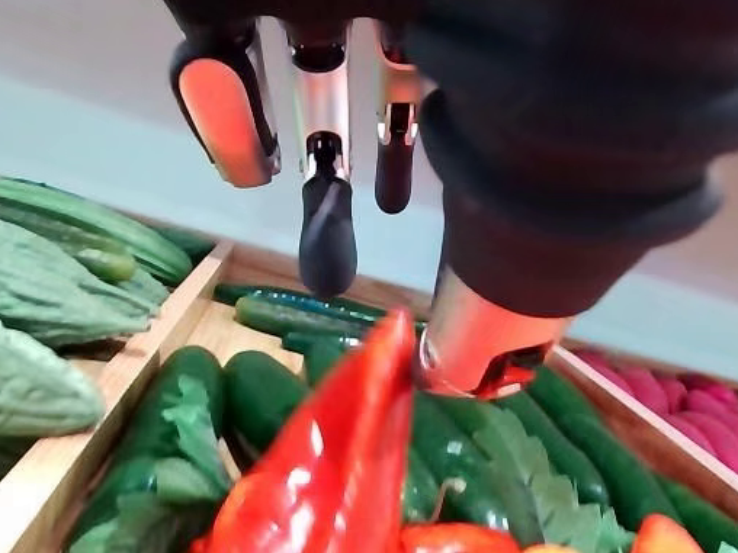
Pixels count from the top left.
Input: How far back from the lens is the red pepper near column 317, row 497?
Output: The red pepper near column 317, row 497 sits 115 millimetres from the camera.
Input: How far back from the lens is point column 252, row 55?
Output: Point column 252, row 55 sits 100 millimetres from the camera.
Input: How far back from the lens is point column 79, row 381?
Output: Point column 79, row 381 sits 178 millimetres from the camera.
Input: How far back from the lens is point column 452, row 381?
Output: Point column 452, row 381 sits 106 millimetres from the camera.
Input: How far back from the lens is point column 406, row 542?
Output: Point column 406, row 542 sits 189 millimetres from the camera.
Input: How far back from the lens is point column 411, row 547?
Output: Point column 411, row 547 sits 187 millimetres from the camera.
